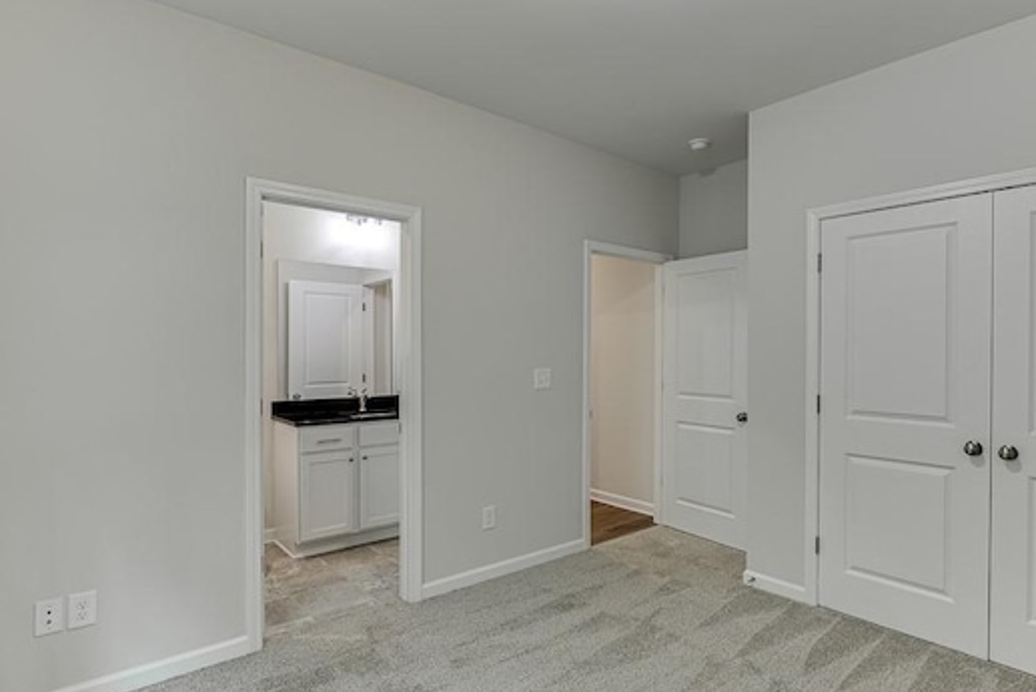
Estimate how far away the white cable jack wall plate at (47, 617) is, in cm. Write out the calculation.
Edges: (49, 599), (49, 634)
Physical size ≈ 12.5 cm
Apparent size = 634 - 599 = 35 px
Focal length ≈ 610 px
Distance from the camera = focal length × physical size / apparent size = 610 × 12.5 / 35 = 217.9 cm
